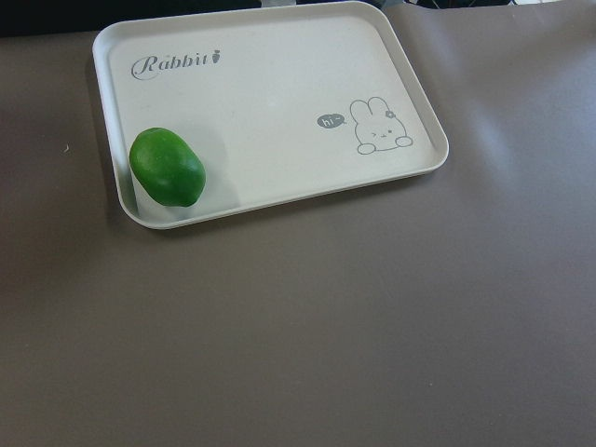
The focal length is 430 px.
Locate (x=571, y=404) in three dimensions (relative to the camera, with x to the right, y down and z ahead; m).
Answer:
(0.225, 0.147, 0.354)

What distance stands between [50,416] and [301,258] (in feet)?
0.695

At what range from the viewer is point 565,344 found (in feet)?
1.230

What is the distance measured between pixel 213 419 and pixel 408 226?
22.8 centimetres

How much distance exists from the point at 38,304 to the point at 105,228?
0.239ft

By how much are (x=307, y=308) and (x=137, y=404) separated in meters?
0.142

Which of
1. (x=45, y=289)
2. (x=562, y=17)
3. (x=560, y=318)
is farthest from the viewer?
(x=562, y=17)

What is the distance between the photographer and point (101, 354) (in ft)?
1.026

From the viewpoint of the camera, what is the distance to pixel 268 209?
1.244 feet

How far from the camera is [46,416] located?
29.2cm

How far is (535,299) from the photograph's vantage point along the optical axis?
38.7 centimetres

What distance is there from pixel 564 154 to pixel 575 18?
0.227m

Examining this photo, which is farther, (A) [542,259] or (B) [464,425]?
(A) [542,259]

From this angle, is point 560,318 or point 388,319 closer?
point 388,319

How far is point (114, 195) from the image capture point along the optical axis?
1.186ft

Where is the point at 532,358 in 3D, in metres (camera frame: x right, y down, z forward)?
(0.197, 0.112, 0.365)

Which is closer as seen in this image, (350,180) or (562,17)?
(350,180)

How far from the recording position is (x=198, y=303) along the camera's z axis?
1.108 ft

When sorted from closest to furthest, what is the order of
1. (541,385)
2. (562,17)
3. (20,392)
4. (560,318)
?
(20,392), (541,385), (560,318), (562,17)

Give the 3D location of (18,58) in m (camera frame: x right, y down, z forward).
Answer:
(-0.259, -0.155, 0.399)

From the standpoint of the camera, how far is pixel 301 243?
371 millimetres

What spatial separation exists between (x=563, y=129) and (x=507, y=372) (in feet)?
0.920

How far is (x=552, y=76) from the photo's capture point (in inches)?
19.84
